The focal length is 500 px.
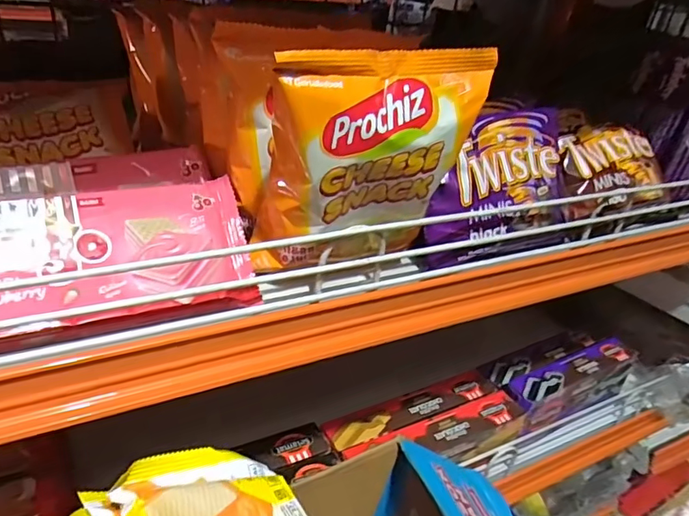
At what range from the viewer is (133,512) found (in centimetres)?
21.7

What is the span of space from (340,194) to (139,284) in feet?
0.372

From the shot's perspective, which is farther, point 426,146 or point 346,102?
point 426,146

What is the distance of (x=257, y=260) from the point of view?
0.293 m

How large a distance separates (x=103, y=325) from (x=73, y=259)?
3.7cm

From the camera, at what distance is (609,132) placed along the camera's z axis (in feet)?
1.491

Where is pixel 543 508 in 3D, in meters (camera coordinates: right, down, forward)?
(0.255, 0.323, 0.675)

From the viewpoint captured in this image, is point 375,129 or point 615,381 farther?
point 615,381

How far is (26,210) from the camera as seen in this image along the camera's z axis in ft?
0.799

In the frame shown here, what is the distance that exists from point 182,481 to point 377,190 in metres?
0.180

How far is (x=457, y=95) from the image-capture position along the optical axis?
259mm

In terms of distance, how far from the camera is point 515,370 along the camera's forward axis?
2.024ft

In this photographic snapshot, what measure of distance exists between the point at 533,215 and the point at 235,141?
21.7 centimetres

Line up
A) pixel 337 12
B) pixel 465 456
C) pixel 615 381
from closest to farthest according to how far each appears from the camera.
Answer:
1. pixel 465 456
2. pixel 615 381
3. pixel 337 12

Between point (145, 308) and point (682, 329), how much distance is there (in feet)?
2.470

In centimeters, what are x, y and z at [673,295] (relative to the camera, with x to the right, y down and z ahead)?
(43.9, 5.0, 71.8)

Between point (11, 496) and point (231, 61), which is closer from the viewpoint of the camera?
point (231, 61)

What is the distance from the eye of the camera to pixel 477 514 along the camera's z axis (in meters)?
0.373

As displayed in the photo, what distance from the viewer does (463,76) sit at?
0.262 m

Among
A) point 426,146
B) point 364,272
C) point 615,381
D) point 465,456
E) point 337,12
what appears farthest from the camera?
point 337,12

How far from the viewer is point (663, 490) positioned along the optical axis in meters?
0.983

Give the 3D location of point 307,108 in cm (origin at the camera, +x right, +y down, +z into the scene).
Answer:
(-1.7, -6.6, 22.0)

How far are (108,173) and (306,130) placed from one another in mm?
131
